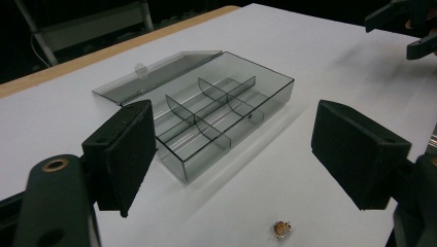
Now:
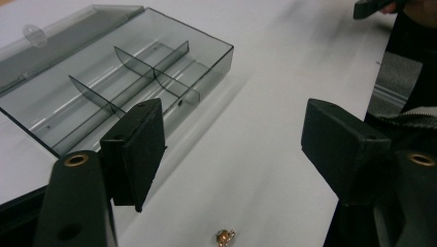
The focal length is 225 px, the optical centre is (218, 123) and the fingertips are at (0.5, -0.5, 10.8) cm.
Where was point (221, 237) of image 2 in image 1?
[278, 227]
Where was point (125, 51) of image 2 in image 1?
[206, 81]
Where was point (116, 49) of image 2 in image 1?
[200, 80]
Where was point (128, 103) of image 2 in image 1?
[206, 118]
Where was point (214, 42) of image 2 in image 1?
[278, 77]
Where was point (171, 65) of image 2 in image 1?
[239, 94]
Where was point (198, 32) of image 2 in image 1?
[265, 69]
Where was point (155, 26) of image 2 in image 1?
[229, 65]
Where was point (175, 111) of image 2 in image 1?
[241, 127]
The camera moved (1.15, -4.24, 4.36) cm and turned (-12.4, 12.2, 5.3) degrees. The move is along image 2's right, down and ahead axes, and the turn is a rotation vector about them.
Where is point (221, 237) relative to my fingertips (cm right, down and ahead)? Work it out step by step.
Match in image 1: (278, 227)
Lens distortion: small
Corrected for the turn = (278, 227) rotated by (12.4, -12.2, -5.3) degrees = (233, 167)
Shift in y = 167 − 237 = -70 px
Pixels from centre = 167 − 123 = 44 px
Depth = (focal length × move down − pixels from centre × move ahead) ÷ shift = (225 × (-4.24) − 44 × 4.36) ÷ (-70) = (-954 − 191.84) ÷ (-70) = -1145.84 ÷ (-70) = 16.4 cm
Right of the camera = (x − centre x) × depth ÷ focal length = (221 − 218) × 16.4 ÷ 225 = 0.2 cm
Down from the camera = (y − centre y) × depth ÷ focal length = (237 − 123) × 16.4 ÷ 225 = 8.3 cm
From the fingertips = (right, down, depth) − fingertips = (0.2, 8.3, 16.4) − (0.5, -0.5, 10.8) = (-0.3, 8.8, 5.6) cm
Between the fingers? no
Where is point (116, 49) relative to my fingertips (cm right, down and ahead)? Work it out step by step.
Match in image 1: (200, 80)
Lens distortion: small
Corrected for the turn = (200, 80) rotated by (12.4, -12.2, -5.3) degrees = (140, 28)
Shift in x = 140 − 116 = 24 px
Pixels from centre = 140 − 218 = -78 px
Depth = (focal length × move right − pixels from centre × move ahead) ÷ shift = (225 × 1.15 − (-78) × 4.36) ÷ 24 = (258.75 − (-340.08)) ÷ 24 = 598.83 ÷ 24 = 25.0 cm
Right of the camera = (x − centre x) × depth ÷ focal length = (116 − 218) × 25.0 ÷ 225 = -11.3 cm
Down from the camera = (y − centre y) × depth ÷ focal length = (49 − 123) × 25.0 ÷ 225 = -8.2 cm
From the fingertips = (right, down, depth) − fingertips = (-11.3, -8.2, 25.0) − (0.5, -0.5, 10.8) = (-11.8, -7.7, 14.2) cm
Between the fingers? no
